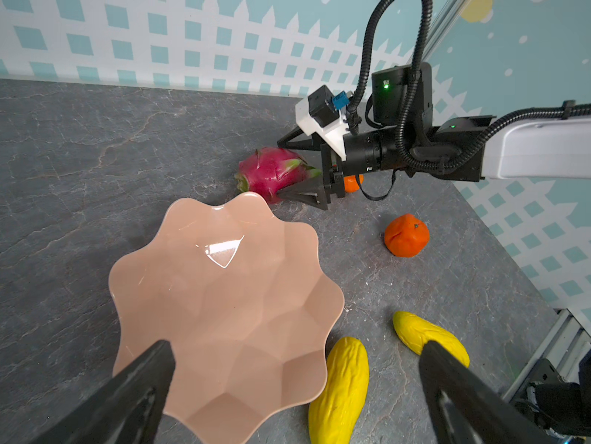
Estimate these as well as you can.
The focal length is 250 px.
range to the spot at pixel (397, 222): 465mm
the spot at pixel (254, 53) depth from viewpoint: 550mm
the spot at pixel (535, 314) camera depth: 552mm
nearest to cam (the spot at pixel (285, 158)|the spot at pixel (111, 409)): the spot at pixel (111, 409)
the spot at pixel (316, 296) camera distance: 333mm
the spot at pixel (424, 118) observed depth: 302mm
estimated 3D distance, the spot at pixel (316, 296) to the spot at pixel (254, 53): 511mm
